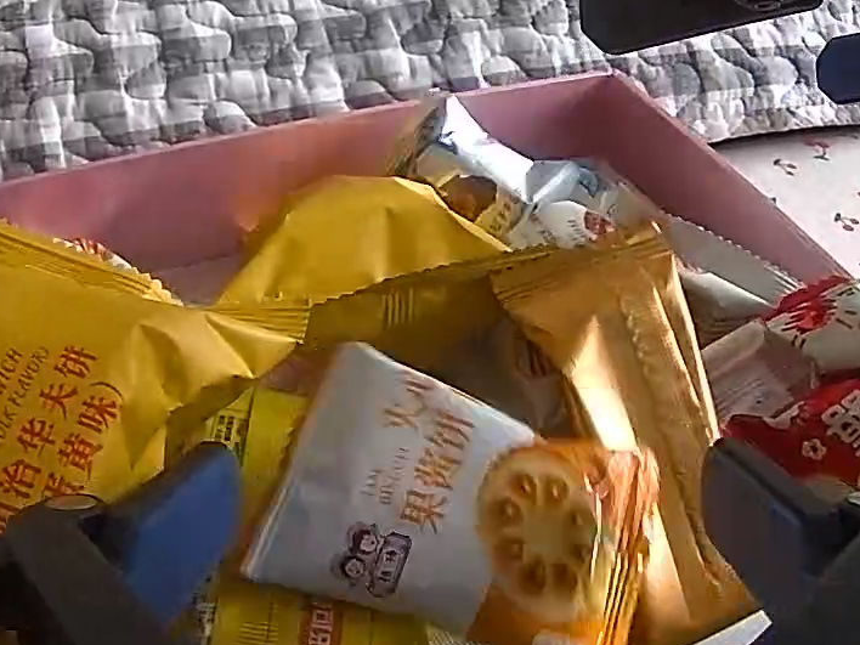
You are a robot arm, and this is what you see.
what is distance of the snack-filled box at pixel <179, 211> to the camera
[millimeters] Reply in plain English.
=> From the viewpoint of this photo, the snack-filled box at pixel <179, 211> is 276 millimeters away.
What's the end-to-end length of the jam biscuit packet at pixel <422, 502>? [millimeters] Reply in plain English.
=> In real life, the jam biscuit packet at pixel <422, 502> is about 66 millimeters long.
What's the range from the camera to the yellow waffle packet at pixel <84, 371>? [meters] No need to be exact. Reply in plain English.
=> The depth of the yellow waffle packet at pixel <84, 371> is 0.14 meters.
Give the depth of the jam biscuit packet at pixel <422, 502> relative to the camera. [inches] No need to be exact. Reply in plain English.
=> Relative to the camera, the jam biscuit packet at pixel <422, 502> sits at a depth of 6 inches.
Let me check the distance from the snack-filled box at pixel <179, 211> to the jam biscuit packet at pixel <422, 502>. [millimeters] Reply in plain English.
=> Taking depth into account, the snack-filled box at pixel <179, 211> and the jam biscuit packet at pixel <422, 502> are 160 millimeters apart.
